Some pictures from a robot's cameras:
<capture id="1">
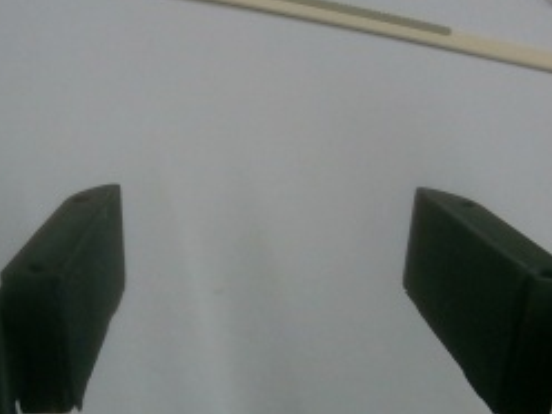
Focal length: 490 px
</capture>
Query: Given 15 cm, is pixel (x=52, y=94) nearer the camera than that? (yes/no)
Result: No.
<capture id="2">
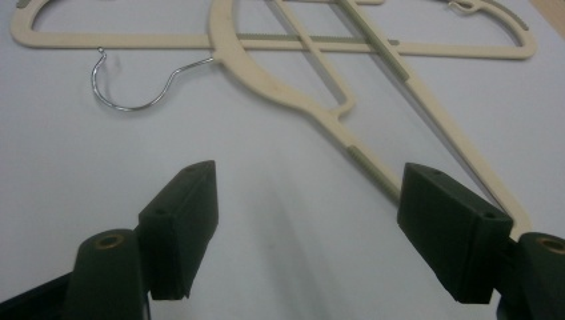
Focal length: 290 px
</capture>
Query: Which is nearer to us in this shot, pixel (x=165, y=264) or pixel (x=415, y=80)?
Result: pixel (x=165, y=264)
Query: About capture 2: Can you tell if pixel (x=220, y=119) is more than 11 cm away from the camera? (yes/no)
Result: Yes.
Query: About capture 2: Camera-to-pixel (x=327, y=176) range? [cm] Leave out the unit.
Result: 18.9
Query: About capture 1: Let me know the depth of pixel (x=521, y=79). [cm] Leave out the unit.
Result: 28.8
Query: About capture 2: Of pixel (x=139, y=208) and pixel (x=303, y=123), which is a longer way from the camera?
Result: pixel (x=303, y=123)
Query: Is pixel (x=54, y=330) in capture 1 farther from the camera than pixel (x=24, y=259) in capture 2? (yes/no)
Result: No.
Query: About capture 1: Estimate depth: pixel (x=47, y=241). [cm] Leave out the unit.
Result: 7.4
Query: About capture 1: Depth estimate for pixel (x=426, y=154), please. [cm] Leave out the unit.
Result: 25.2
